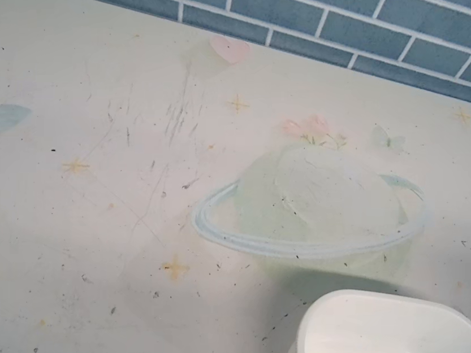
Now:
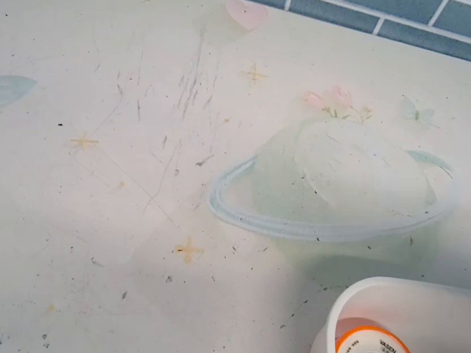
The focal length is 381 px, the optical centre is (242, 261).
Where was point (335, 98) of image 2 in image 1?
[312, 126]
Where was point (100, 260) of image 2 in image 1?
[90, 277]
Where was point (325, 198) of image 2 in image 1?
[304, 218]
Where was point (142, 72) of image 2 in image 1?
[131, 101]
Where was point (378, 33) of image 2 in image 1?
[352, 67]
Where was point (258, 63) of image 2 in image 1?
[241, 94]
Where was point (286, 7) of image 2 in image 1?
[267, 43]
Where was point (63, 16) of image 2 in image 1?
[57, 50]
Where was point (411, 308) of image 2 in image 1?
[383, 320]
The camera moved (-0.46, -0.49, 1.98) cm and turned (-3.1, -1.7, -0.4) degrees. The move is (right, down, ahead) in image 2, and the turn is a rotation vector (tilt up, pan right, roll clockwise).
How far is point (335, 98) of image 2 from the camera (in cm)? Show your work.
Match in image 1: (312, 126)
Lens distortion: small, but non-square pixels can throw off triangulation
Depth by eye ≈ 43.9 cm
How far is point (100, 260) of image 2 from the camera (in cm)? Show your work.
Match in image 1: (90, 277)
Lens distortion: small
With the camera's turn undone = (90, 277) rotated by (3.1, 1.7, 0.4) degrees = (103, 255)
Parallax in y = 255 − 260 = -5 px, too small to triangulate
Depth by eye ≈ 31.0 cm
